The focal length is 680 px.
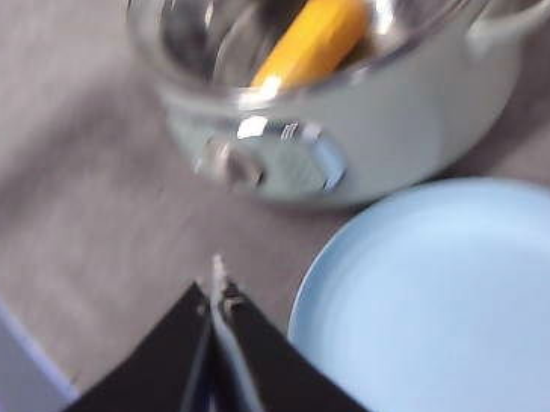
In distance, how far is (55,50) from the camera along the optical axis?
2.245ft

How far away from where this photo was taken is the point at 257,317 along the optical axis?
11.3cm

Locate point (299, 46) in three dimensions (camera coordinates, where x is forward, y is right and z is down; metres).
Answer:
(0.461, 0.017, -0.109)

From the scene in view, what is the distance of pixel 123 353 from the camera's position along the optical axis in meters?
0.469

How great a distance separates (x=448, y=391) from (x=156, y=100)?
13.68 inches

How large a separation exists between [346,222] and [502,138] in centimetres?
11.8

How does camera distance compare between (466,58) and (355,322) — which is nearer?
(466,58)

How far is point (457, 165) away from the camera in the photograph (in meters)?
0.470

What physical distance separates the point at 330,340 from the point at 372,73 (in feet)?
0.540

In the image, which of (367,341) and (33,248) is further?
(33,248)

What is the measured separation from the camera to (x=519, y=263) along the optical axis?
0.415m

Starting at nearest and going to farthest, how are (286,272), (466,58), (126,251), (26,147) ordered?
(466,58), (286,272), (126,251), (26,147)

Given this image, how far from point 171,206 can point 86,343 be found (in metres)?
0.120

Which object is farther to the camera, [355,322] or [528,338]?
[355,322]

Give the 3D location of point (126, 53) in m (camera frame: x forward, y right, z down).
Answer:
(0.645, -0.144, -0.148)

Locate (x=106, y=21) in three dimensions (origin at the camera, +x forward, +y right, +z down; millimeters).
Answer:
(683, -174, -191)

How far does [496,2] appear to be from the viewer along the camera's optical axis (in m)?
0.376

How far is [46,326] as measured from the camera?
0.500 metres

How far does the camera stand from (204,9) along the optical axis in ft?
1.670

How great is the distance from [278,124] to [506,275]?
16.1 centimetres

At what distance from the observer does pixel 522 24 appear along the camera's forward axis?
0.364m

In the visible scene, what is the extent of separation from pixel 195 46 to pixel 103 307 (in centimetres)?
20.6

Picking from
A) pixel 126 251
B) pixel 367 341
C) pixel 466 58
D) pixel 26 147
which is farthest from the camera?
pixel 26 147
